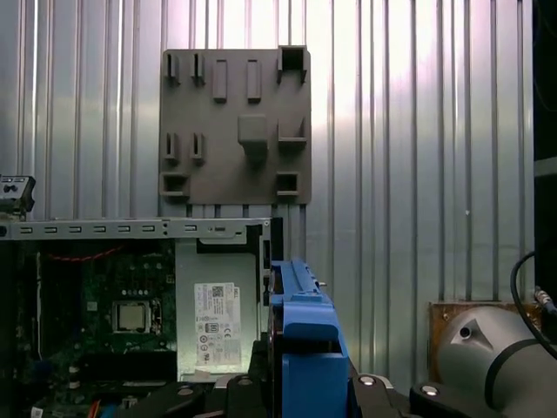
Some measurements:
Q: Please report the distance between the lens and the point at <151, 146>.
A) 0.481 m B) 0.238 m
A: A
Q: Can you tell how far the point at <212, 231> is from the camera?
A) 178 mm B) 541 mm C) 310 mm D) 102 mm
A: C
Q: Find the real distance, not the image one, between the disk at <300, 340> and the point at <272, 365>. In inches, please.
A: 0.6 in
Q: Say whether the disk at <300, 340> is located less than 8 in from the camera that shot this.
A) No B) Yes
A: B
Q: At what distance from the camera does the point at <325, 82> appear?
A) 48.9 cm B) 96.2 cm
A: A
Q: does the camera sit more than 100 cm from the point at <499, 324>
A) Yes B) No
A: B
